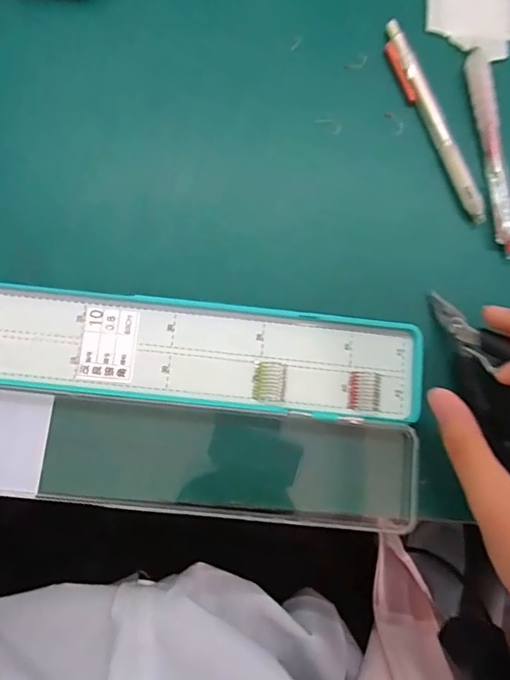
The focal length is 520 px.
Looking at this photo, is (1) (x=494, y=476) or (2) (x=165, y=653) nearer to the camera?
(1) (x=494, y=476)

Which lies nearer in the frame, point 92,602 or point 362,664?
point 92,602

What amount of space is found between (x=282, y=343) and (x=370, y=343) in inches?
1.96

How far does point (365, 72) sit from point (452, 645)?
35.0 centimetres

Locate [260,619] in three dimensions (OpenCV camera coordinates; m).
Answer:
(0.003, 0.171, 0.316)

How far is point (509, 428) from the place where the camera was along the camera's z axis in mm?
271

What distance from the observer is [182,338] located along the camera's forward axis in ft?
0.941

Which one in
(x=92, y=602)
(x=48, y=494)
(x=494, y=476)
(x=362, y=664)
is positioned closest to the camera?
(x=494, y=476)

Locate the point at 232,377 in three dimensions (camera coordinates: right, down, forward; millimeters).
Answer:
(-13, 21, 285)

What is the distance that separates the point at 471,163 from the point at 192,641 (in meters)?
0.323

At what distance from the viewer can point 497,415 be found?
270 mm

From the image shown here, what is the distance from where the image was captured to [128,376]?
28.1cm

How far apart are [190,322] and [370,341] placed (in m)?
0.102

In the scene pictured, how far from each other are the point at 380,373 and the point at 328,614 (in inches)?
7.03

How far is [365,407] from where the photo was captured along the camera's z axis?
28.4 centimetres

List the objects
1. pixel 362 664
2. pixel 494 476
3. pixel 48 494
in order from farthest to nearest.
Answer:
pixel 362 664 > pixel 48 494 > pixel 494 476

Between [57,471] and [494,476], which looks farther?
[57,471]

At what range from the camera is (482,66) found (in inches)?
12.93

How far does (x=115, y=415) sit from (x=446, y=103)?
0.279 metres

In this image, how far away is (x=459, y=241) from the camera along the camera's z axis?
0.321 metres

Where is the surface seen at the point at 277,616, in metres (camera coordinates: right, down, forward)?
(0.014, 0.170, 0.318)

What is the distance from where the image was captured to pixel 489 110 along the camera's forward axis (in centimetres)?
32.2

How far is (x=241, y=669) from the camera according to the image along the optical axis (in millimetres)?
269
